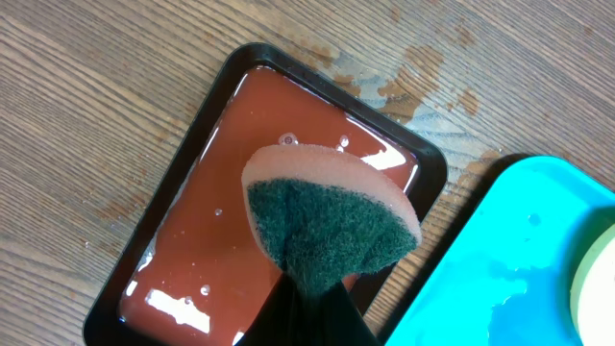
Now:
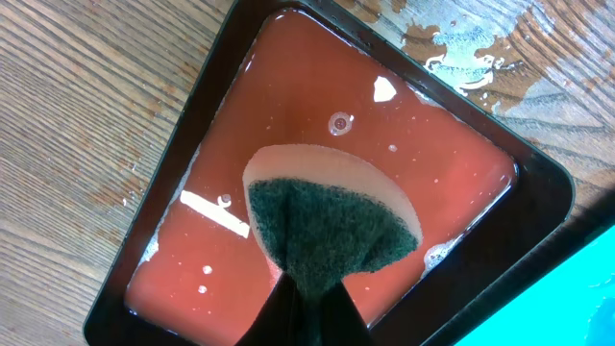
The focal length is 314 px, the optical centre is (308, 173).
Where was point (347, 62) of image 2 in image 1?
[298, 98]
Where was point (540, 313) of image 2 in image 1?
[465, 281]
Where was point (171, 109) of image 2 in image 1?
[175, 136]
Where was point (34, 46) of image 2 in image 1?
[77, 96]
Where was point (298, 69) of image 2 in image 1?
[267, 104]
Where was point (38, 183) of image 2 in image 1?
[55, 203]
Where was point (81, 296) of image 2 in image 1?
[71, 317]
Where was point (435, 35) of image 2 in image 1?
[352, 80]
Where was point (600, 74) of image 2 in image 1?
[453, 100]
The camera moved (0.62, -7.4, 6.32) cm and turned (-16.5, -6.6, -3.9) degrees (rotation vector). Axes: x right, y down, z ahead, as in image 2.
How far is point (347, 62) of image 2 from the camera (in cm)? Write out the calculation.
Same point in image 1: (298, 98)
Lens distortion: small
Corrected for the turn = (298, 98) rotated by (16.5, 6.6, 3.9) degrees = (345, -8)
Shift in y = -8 - 62 = -70 px
Pixels from centre = -8 - 173 = -181 px
Depth = (focal length * move down - pixels from centre * move ahead) / shift = (314 * (-7.4) - (-181) * 6.32) / (-70) = (-2323.6 - (-1143.92)) / (-70) = -1179.68 / (-70) = 16.9 cm
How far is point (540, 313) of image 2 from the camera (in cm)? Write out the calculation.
Same point in image 1: (465, 281)
Lens distortion: small
Corrected for the turn = (465, 281) rotated by (16.5, 6.6, 3.9) degrees = (497, 202)
Shift in y = 202 - 313 = -111 px
Pixels from centre = 202 - 173 = 29 px
Depth = (focal length * move down - pixels from centre * move ahead) / shift = (314 * (-7.4) - 29 * 6.32) / (-111) = (-2323.6 - 183.28) / (-111) = -2506.88 / (-111) = 22.6 cm
